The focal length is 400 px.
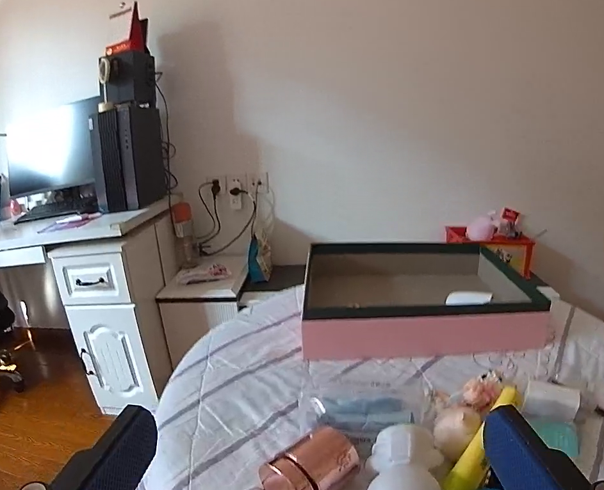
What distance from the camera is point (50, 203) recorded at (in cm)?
155.9

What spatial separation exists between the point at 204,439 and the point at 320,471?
0.383 feet

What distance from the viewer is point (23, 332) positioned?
6.076ft

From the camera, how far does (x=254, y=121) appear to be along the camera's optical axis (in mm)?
1516

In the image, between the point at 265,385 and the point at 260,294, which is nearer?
the point at 265,385

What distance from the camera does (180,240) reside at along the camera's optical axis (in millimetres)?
1514

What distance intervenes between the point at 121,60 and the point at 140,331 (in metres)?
0.952

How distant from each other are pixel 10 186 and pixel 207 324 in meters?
1.174

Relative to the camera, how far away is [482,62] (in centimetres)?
140.9

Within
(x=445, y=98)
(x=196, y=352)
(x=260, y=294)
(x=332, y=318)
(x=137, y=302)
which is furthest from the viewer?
(x=445, y=98)

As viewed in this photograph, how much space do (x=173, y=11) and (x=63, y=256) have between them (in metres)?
1.094

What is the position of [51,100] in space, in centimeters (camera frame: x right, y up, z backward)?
(-118.2, 72.3, -151.3)

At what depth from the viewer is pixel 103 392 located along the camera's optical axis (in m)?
1.255

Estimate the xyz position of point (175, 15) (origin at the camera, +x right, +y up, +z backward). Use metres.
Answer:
(-0.539, 0.995, -1.416)

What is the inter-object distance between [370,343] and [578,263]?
68.96 inches

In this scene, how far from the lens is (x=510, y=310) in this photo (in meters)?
0.375

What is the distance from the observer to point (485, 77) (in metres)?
1.424

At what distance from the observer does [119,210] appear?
4.215 feet

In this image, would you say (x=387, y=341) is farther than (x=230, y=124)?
No

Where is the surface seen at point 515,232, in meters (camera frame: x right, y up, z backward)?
(0.898, 0.074, -1.494)

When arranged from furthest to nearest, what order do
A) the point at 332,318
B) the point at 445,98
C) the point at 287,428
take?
the point at 445,98, the point at 332,318, the point at 287,428

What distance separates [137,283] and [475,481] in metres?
1.172
